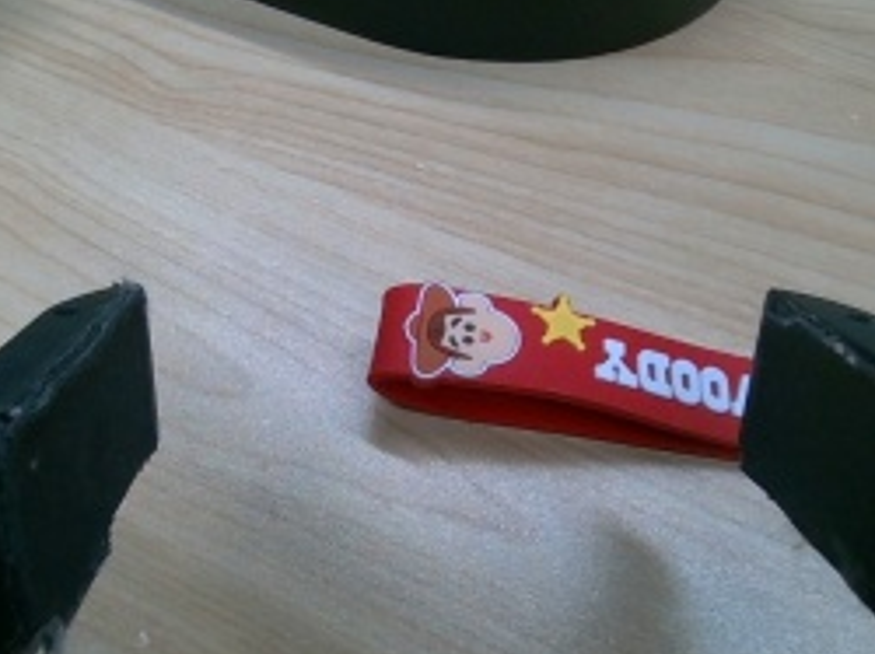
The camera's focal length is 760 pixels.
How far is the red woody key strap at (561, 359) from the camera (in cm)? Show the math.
True size ≈ 2.1 cm
Endpoints: (550, 432), (570, 304)
Size in pixels = √((570 - 550)² + (432 - 304)²) = 130 px
Depth = focal length × true size / size in pixels = 760 × 2.1 / 130 = 12.3 cm
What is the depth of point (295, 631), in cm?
10.6
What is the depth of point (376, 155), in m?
0.16
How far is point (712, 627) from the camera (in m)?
0.11
